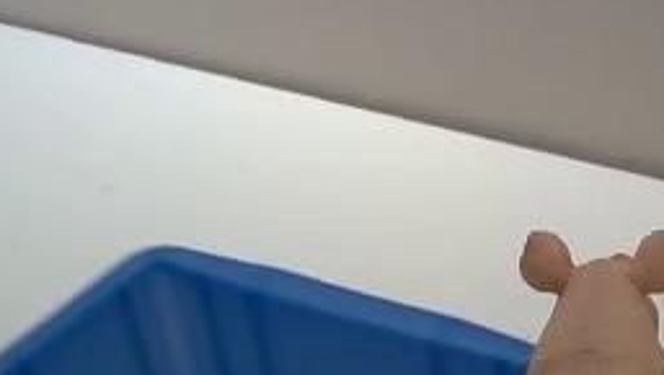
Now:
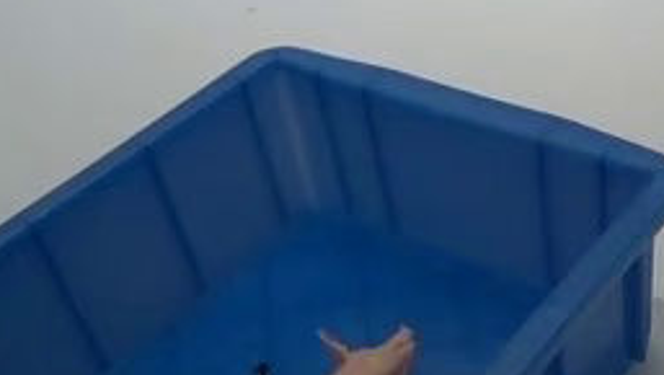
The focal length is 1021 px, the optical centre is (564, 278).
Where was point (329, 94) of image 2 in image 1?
[215, 295]
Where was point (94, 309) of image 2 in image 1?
out of view
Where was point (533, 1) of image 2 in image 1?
[399, 178]
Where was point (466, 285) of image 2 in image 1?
out of view
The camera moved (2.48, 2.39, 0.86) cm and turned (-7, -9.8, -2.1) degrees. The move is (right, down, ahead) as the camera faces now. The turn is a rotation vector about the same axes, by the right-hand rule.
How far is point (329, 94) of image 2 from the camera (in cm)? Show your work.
Match in image 1: (215, 295)
Lens distortion: small
Without the rotation = (215, 295) rotated by (7, 9.8, 2.1) degrees = (402, 162)
Parallax in x = 402 − 329 = 73 px
Pixels from centre = 402 − 564 = -162 px
Depth = (focal length × move right − pixels from centre × move ahead) ÷ parallax = (1021 × 2.48 − (-162) × 0.86) ÷ 73 = (2532.08 − (-139.32)) ÷ 73 = 2671.4 ÷ 73 = 36.6 cm
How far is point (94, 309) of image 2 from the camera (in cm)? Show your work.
Match in image 1: out of view, so can't triangulate
Depth by eye ≈ 34.1 cm
